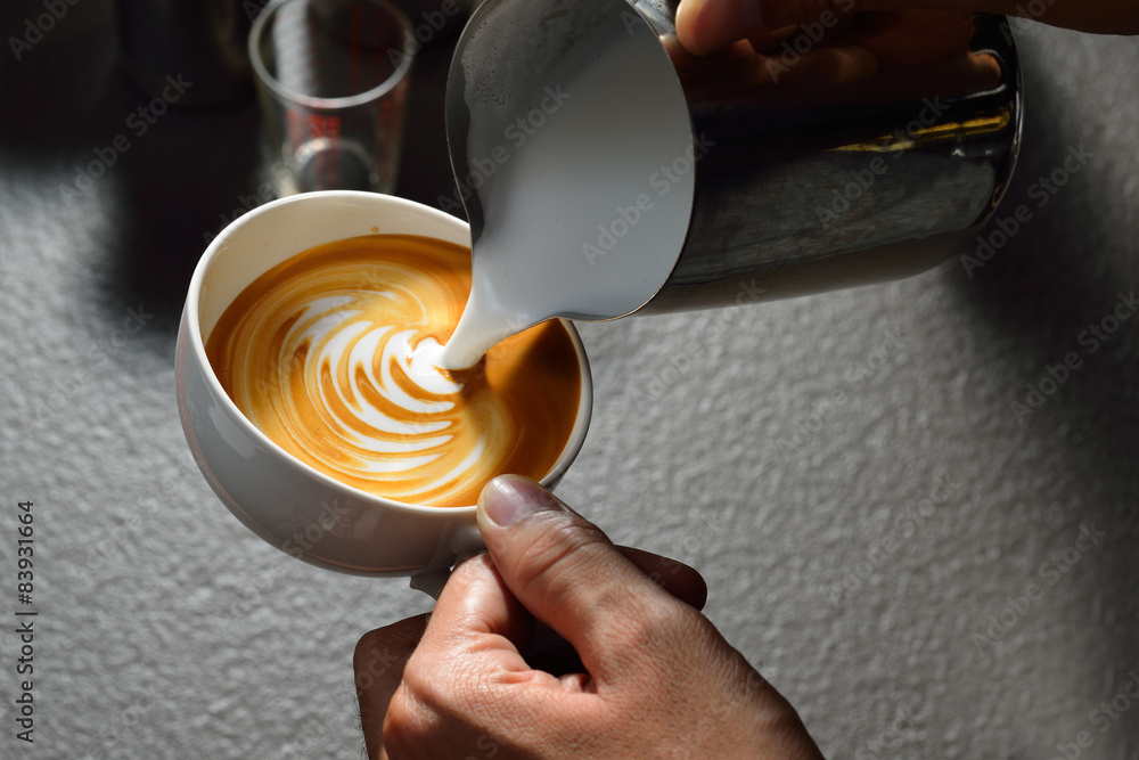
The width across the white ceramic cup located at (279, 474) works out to 93 millimetres.
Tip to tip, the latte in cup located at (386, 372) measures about 96 millimetres.
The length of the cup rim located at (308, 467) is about 100 millimetres.
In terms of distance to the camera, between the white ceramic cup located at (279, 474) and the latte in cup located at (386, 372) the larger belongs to the latte in cup.
